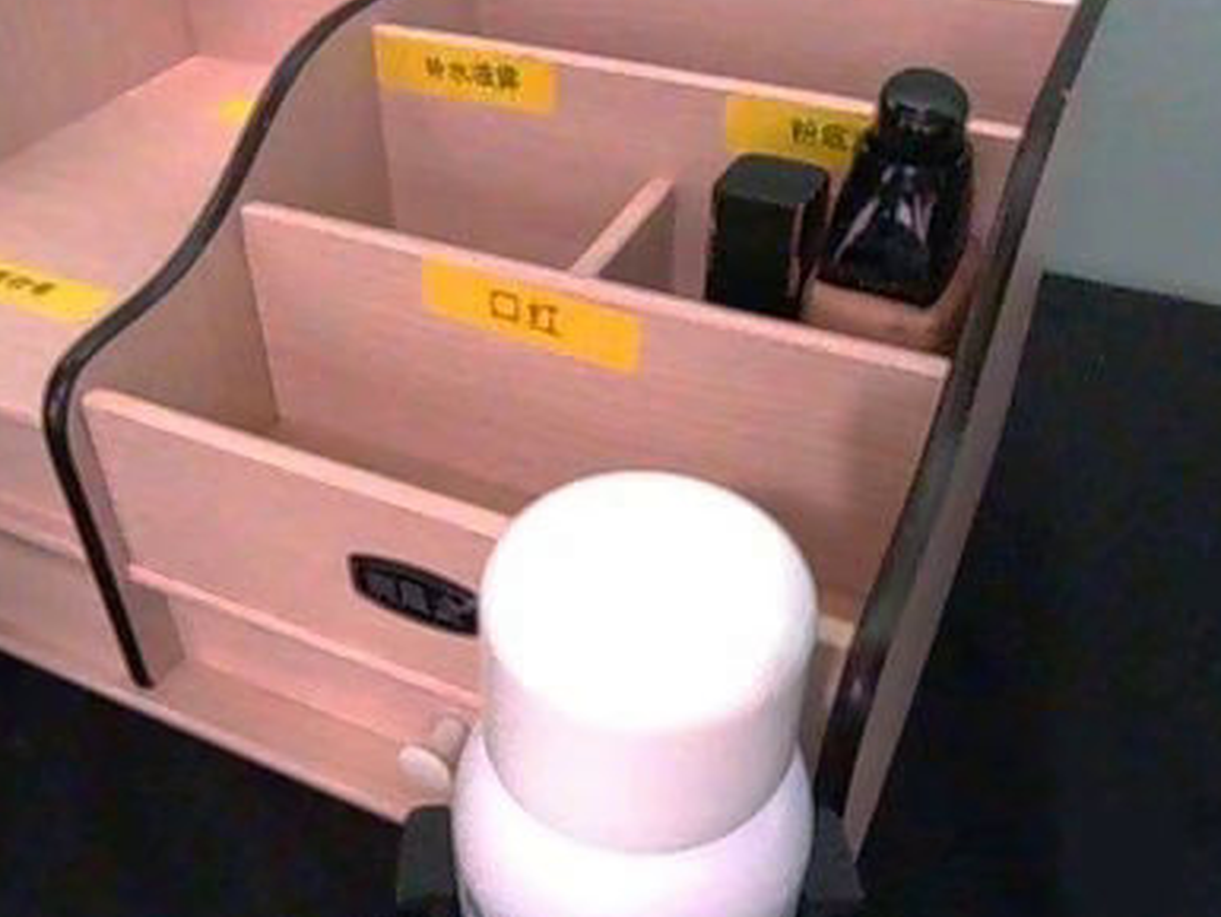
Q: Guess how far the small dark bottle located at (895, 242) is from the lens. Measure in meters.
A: 0.236 meters.
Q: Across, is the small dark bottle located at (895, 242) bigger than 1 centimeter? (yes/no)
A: Yes.
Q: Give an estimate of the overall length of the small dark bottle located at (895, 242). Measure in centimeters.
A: 4.2 centimeters.
